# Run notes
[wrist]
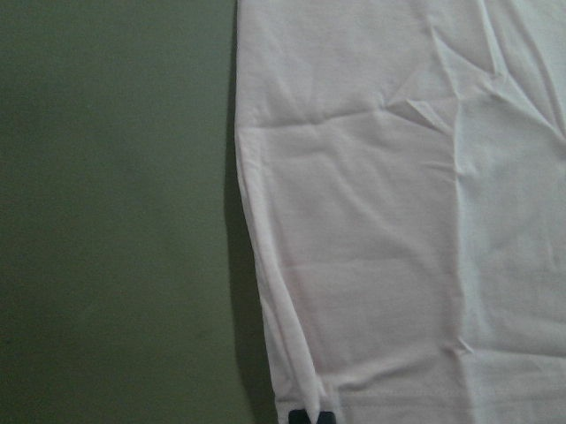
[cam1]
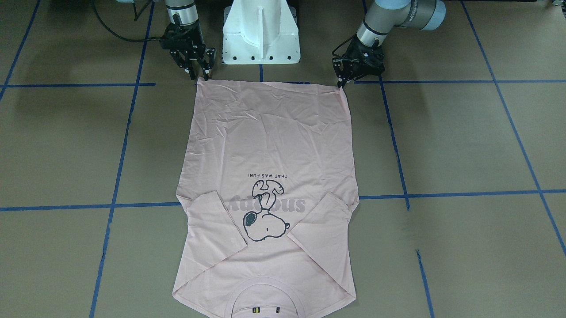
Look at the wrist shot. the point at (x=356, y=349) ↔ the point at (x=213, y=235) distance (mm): 77
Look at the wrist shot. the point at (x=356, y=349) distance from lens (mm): 173
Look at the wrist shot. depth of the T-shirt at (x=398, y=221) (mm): 184
